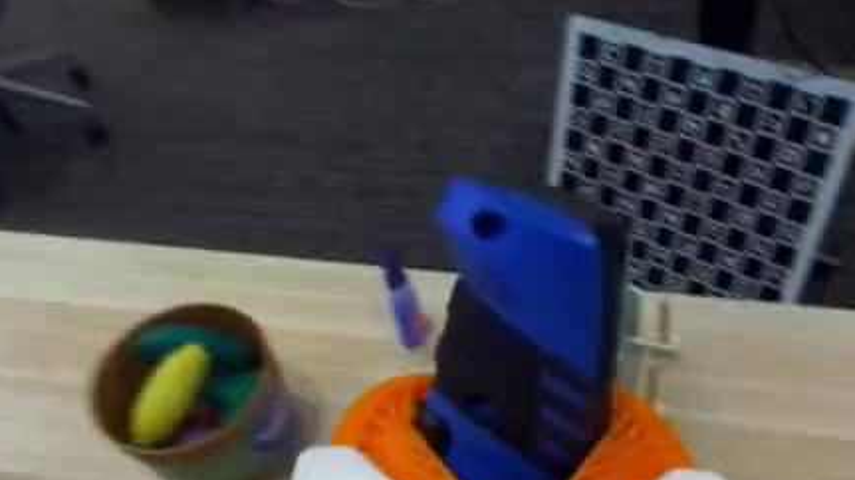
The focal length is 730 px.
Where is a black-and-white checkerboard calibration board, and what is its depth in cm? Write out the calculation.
Pixel: (711, 149)
Endpoints: (552, 137), (835, 206)
Span in the image = √((835 - 552)² + (206 - 137)²) = 291 px
Real span ≈ 65.9 cm
Distance = focal length · real span / span in the image = 730 · 65.9 / 291 = 165.3 cm
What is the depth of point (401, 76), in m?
2.56
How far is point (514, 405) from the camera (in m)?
0.17
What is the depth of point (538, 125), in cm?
234.1
